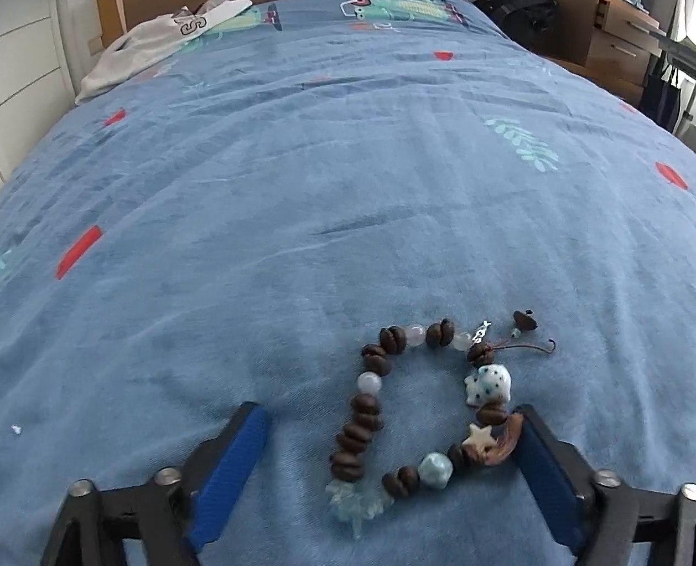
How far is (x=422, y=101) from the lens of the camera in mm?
290

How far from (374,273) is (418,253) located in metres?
0.023

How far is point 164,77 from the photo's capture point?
540 mm

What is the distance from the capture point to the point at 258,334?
12.9cm

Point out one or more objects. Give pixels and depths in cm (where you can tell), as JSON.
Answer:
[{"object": "blue bedspread", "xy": [323, 185], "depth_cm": 19.3}, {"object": "beaded bracelet", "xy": [424, 407]}, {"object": "white garment", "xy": [157, 41]}]

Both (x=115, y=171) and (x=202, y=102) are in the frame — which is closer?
(x=115, y=171)

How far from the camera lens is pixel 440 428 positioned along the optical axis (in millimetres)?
100

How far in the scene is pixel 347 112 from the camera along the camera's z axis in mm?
272

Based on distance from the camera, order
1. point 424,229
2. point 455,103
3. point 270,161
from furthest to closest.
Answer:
point 455,103 → point 270,161 → point 424,229

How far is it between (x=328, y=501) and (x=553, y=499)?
65mm

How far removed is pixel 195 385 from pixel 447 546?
0.342ft

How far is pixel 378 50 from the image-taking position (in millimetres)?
471

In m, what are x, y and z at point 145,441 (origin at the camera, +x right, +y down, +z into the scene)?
(-0.079, 0.057, 0.103)

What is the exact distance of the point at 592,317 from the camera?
12.3 centimetres

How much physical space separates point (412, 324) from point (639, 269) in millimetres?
143

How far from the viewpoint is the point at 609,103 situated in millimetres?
383

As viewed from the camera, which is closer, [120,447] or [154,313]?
[120,447]

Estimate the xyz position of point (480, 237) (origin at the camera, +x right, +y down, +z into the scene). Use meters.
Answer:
(0.065, -0.023, 0.158)
